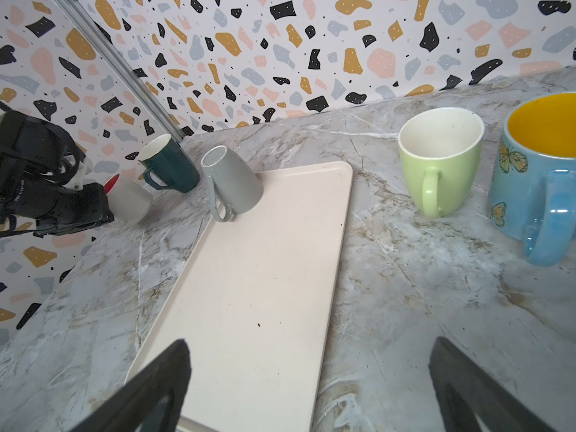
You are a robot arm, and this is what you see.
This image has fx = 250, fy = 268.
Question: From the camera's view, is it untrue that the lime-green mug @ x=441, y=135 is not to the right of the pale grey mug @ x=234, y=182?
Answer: Yes.

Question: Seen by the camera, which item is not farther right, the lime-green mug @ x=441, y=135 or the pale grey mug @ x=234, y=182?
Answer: The pale grey mug.

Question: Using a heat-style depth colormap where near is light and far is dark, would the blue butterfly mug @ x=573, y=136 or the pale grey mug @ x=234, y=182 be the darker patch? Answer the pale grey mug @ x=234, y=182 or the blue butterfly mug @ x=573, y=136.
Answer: The pale grey mug.

